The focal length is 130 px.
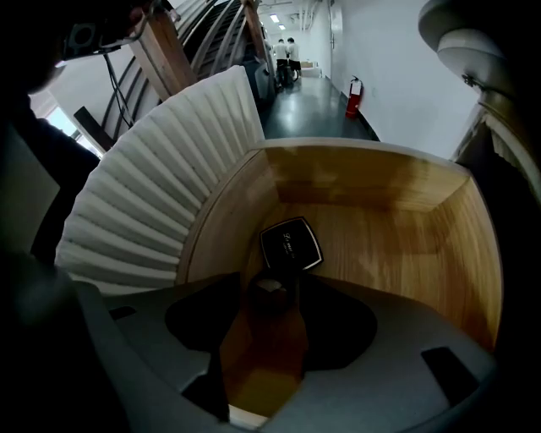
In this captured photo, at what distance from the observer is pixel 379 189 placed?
0.131 metres

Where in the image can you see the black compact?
(291, 244)

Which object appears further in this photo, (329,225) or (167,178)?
(329,225)

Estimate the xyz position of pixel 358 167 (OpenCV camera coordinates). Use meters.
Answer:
(0.093, -0.050, 0.115)

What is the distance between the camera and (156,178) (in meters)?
0.061

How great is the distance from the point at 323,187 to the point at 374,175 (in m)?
0.062

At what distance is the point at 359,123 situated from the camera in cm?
106.8

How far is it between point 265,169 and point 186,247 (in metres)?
0.108

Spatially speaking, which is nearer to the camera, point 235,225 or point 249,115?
point 249,115

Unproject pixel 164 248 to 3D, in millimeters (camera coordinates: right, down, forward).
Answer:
(-73, 23, 71)

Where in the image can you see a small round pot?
[271,296]

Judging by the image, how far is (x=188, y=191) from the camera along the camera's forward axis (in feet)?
0.277

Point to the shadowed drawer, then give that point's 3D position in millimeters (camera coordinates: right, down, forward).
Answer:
[381, 221], at (167, 10, 157)

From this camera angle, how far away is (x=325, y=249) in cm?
15.9

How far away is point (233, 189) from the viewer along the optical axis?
11.3 centimetres

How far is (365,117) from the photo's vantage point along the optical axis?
938mm

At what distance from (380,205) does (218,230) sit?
0.718 feet

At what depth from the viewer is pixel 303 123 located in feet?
4.015

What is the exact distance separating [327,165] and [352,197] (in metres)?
0.069

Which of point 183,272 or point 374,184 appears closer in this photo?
point 183,272
